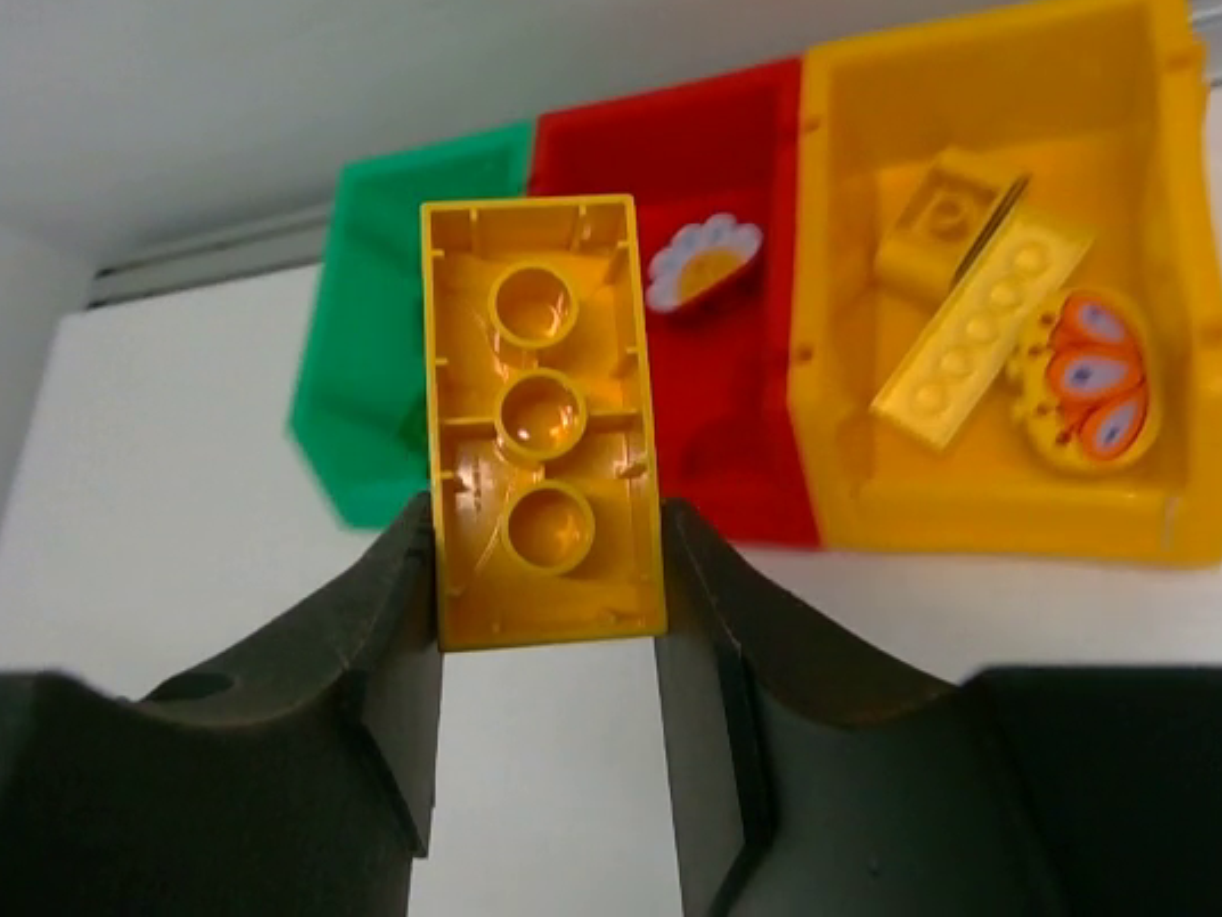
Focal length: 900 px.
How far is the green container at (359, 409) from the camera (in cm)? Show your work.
Physical size: about 17.9 cm
Edges: (329, 496), (445, 143)
Size in pixels = sqrt((445 - 329)^2 + (496 - 143)^2) = 372 px
Distance from the camera = focal length * physical size / size in pixels = 900 * 17.9 / 372 = 43.3 cm
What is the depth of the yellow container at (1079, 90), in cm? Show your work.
Physical size: about 18.3 cm
Edges: (1007, 550), (1032, 3)
Size in pixels = sqrt((1032 - 1007)^2 + (550 - 3)^2) = 548 px
Distance from the camera = focal length * physical size / size in pixels = 900 * 18.3 / 548 = 30.1 cm
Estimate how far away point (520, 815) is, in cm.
38.5
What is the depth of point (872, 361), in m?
0.353
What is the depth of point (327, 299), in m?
0.439
